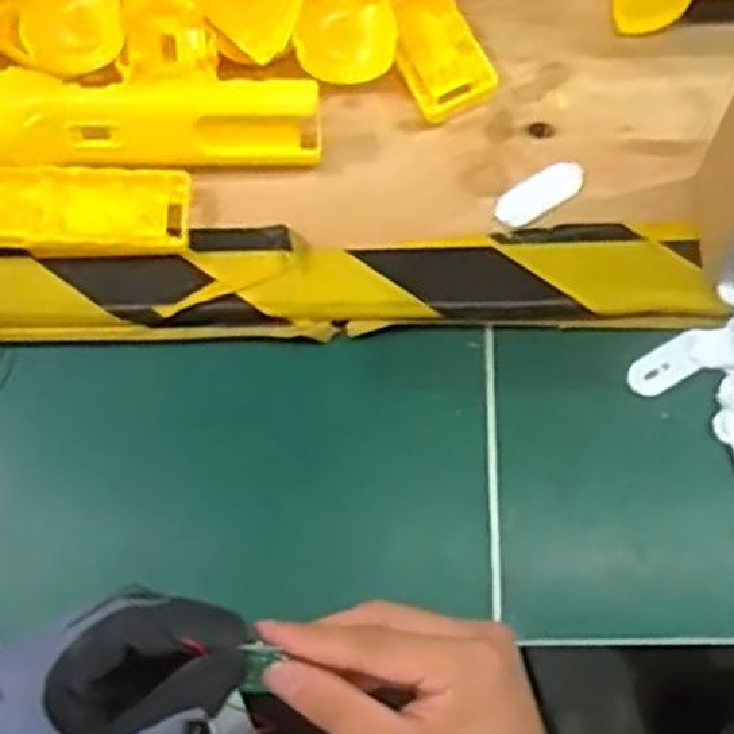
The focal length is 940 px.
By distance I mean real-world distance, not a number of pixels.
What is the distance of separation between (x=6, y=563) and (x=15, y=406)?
0.080 m

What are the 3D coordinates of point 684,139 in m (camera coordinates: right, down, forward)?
(0.168, -0.118, 0.501)

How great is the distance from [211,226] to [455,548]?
0.208m

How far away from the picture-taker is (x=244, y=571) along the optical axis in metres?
0.476

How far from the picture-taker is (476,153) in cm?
51.2

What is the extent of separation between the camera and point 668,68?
20.48 inches

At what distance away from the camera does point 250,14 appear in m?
0.507

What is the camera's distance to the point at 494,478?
467mm

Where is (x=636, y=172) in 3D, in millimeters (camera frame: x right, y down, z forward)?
(142, -100, 498)

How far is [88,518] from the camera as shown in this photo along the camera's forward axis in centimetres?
47.8

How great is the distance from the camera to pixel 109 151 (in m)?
0.495

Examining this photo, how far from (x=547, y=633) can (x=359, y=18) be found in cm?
33.0

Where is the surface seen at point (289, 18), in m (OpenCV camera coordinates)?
(-0.039, -0.178, 0.510)

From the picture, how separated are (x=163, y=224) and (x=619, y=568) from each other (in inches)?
11.35

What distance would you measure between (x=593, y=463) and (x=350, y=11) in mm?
267

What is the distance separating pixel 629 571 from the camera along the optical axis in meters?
0.451

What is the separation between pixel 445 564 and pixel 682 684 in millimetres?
765

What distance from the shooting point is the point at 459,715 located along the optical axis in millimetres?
330
